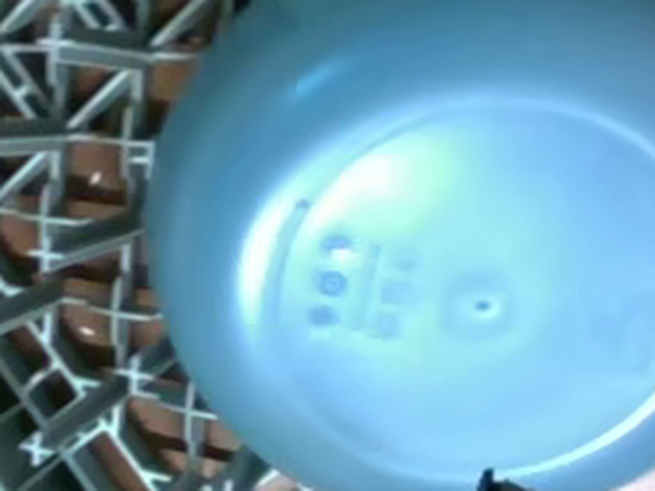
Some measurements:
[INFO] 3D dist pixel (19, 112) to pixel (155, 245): 6.1 inches
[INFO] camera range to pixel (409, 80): 8.8 inches
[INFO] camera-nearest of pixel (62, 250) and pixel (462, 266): Pixel (462, 266)
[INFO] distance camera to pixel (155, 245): 10.4 inches
